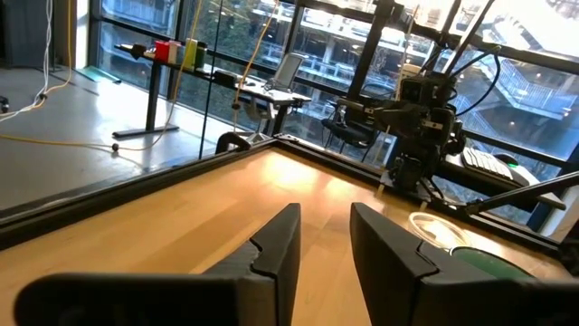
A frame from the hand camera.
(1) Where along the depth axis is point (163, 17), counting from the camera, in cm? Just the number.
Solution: 351.9
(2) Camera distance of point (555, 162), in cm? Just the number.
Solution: 277.1
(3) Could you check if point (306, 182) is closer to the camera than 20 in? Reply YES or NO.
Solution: NO.
